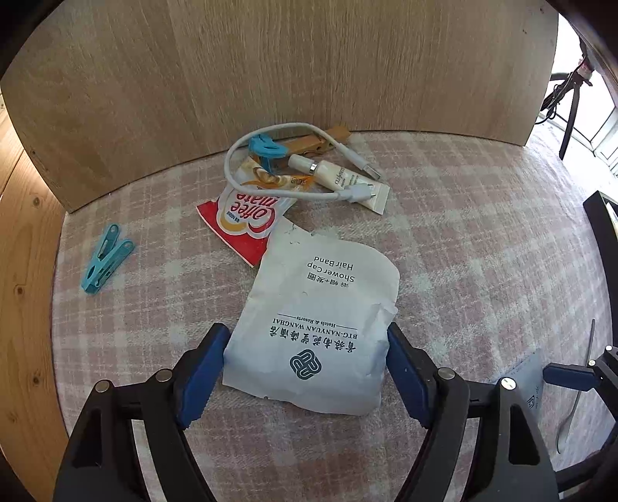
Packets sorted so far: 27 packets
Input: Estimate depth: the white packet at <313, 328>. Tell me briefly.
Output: That's 10.8 cm.
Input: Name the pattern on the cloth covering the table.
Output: The cloth has a plaid pattern of crossing pale stripes.
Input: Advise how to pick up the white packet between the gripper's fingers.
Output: Grip it gently by its sides so the thin wrapping does not tear.
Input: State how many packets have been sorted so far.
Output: 27 packets have been sorted so far.
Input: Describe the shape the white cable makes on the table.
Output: The white cable bends round into an open loop.
